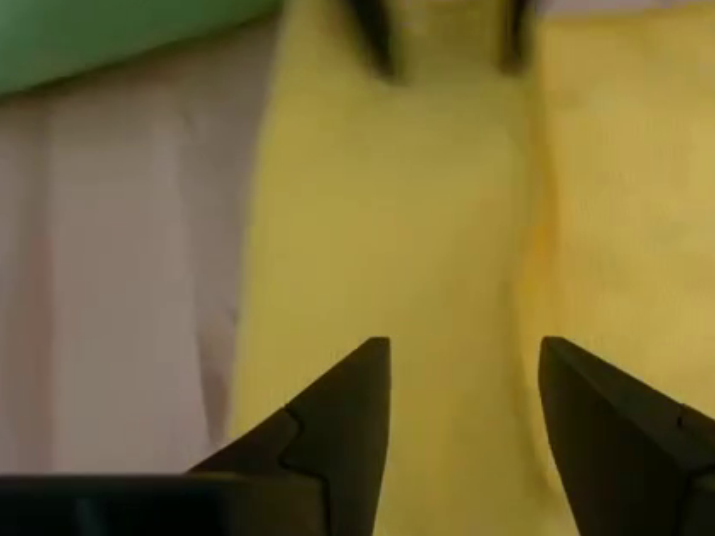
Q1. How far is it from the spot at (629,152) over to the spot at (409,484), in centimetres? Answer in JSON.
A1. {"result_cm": 14.3}

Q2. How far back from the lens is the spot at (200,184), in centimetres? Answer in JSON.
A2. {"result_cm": 19.7}

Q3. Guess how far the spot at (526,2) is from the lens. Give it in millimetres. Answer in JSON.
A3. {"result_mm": 176}

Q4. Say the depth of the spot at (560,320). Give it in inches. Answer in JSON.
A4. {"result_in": 6.9}

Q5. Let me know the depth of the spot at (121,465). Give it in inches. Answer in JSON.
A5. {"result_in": 6.6}

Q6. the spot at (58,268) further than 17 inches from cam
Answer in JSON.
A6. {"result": false}

